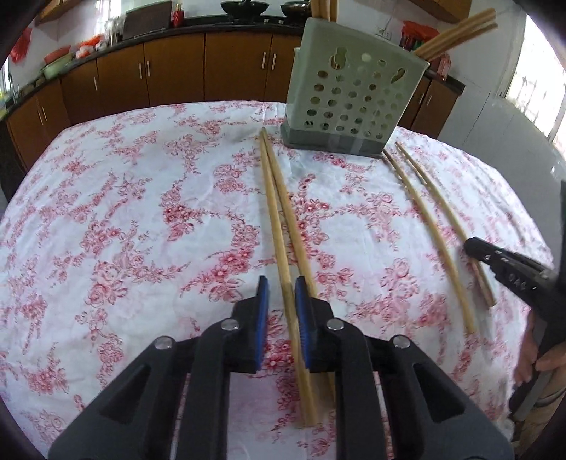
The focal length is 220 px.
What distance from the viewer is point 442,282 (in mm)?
148

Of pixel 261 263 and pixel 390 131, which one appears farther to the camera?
pixel 390 131

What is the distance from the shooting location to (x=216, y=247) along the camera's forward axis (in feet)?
0.46

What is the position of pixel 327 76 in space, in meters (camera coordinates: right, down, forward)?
(0.041, -0.140, 0.158)

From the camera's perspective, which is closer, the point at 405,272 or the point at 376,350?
the point at 376,350

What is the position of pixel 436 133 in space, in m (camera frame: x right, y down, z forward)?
(1.369, -0.862, 1.420)

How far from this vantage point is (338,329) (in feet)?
0.24

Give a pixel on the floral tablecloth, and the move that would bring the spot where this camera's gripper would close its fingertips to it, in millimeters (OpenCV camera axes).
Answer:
(124, 219), offset (-124, -44, 8)

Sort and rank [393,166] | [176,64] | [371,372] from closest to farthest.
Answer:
[371,372]
[393,166]
[176,64]

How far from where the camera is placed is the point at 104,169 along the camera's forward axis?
0.17 metres

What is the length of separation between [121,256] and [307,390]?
5.76 inches

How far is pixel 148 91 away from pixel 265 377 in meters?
1.51

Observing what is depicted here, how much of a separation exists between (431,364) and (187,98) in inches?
58.18

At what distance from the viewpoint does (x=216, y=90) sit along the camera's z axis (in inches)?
42.14

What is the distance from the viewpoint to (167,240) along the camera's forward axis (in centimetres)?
13.6

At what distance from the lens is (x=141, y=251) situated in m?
0.13

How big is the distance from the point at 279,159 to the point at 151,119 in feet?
0.66

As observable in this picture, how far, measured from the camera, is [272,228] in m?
0.15
